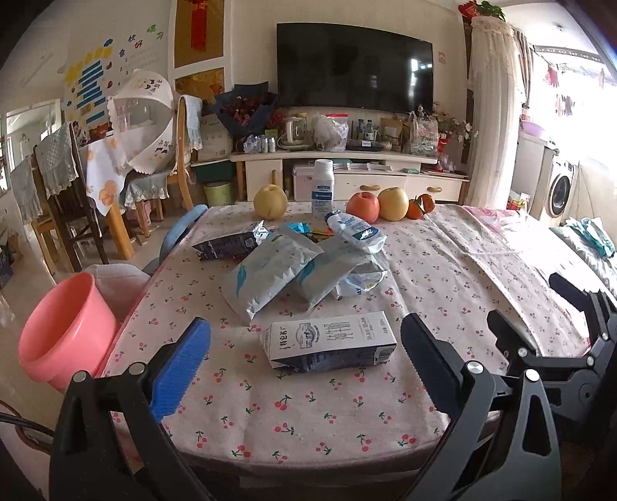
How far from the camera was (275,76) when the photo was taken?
4.405 ft

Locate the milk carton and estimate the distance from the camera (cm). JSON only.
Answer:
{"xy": [331, 343], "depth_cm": 22.3}

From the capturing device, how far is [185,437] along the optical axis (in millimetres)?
150

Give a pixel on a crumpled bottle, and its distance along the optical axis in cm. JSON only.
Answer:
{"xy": [357, 229], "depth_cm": 32.1}

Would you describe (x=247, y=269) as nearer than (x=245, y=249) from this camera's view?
Yes

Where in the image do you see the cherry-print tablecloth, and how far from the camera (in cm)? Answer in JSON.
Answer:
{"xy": [444, 270], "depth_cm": 36.9}

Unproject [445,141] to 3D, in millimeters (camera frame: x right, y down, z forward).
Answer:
(1058, -829, 1405)

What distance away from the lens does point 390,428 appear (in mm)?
165

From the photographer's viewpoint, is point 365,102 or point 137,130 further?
point 365,102

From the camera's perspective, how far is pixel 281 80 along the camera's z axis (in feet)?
4.374

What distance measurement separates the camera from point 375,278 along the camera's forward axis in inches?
12.50

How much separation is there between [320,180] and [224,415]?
0.452m

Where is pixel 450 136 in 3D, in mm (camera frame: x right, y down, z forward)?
(1155, -917, 1454)

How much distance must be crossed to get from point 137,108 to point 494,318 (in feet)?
5.267

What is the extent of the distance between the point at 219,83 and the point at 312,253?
67.85 inches

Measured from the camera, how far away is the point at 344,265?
30.0cm

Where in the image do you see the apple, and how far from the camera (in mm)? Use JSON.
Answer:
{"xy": [363, 206], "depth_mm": 485}

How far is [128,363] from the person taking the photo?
0.209 m

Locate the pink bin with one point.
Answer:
(66,335)

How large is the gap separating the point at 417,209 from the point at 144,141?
1468 mm

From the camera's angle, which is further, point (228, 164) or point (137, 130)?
point (228, 164)

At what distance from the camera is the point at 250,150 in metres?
1.358
